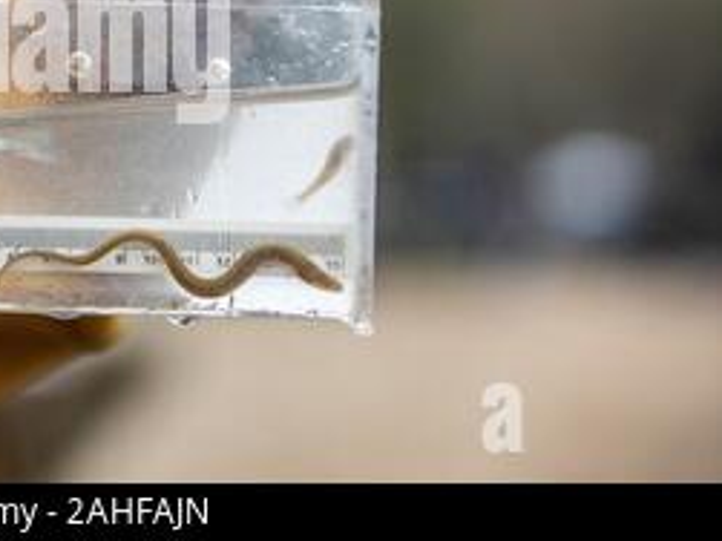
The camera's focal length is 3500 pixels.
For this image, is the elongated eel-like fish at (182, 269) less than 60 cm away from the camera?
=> No.
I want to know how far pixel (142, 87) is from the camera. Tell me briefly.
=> Roughly 95.9 cm.
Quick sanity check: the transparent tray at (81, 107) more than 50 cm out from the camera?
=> Yes.
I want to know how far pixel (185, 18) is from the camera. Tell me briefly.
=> Its depth is about 95.3 cm.
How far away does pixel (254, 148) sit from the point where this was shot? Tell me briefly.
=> Somewhere near 95.0 cm.
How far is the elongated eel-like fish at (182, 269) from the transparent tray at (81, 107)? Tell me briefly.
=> About 5.3 cm apart.
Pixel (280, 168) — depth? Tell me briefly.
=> The camera is 94.9 cm from pixel (280, 168).
